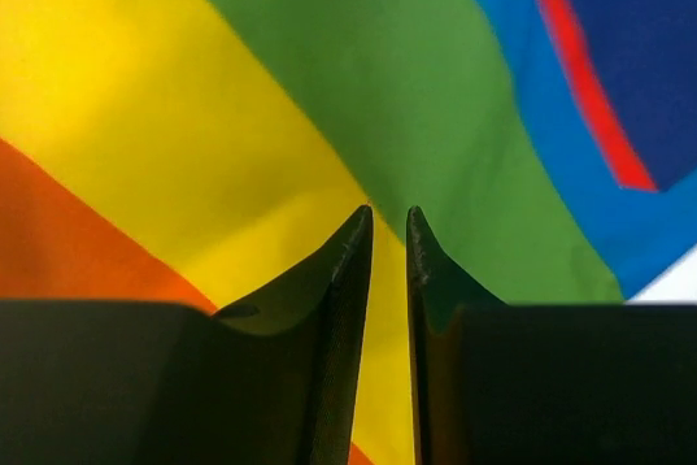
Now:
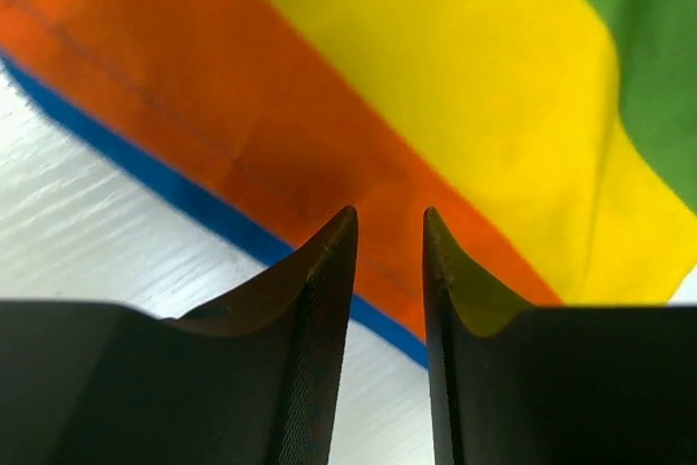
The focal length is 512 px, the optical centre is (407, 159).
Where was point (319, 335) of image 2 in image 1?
on the gripper
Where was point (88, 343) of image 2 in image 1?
on the gripper
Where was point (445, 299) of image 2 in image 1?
on the gripper
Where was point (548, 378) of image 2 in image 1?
on the gripper
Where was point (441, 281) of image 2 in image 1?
on the gripper
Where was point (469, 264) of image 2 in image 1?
on the gripper
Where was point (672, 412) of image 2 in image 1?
on the gripper
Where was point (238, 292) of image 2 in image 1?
on the gripper
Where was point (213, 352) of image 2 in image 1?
on the gripper
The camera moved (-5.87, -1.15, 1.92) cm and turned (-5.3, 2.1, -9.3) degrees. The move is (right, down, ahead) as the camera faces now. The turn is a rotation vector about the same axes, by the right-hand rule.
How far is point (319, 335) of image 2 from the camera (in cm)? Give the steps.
Same point in image 1: it moves with the camera, so can't triangulate
Estimated depth ≈ 9.3 cm
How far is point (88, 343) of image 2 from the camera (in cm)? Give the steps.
Same point in image 1: it moves with the camera, so can't triangulate
Estimated depth ≈ 3.3 cm
